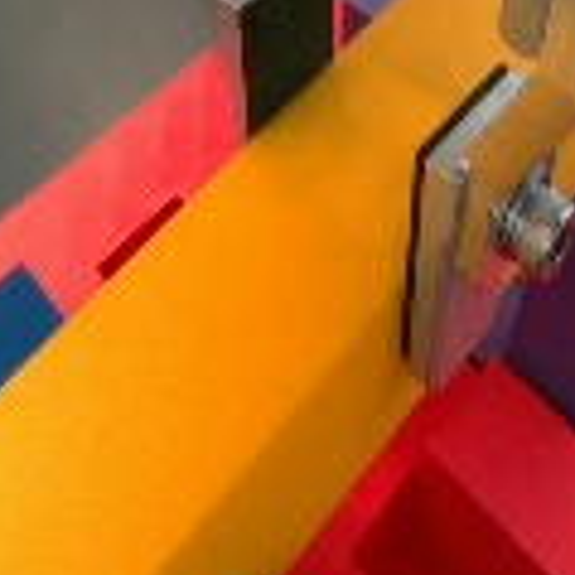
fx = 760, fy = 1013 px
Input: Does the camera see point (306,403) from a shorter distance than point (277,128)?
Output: yes
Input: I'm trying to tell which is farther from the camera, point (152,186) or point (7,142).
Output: point (7,142)
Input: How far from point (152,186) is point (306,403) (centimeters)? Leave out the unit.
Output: 14.9
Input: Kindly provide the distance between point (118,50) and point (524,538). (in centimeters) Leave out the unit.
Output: 26.0
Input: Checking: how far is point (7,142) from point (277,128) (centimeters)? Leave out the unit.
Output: 23.1
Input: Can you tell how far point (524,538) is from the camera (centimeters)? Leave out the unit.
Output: 19.4
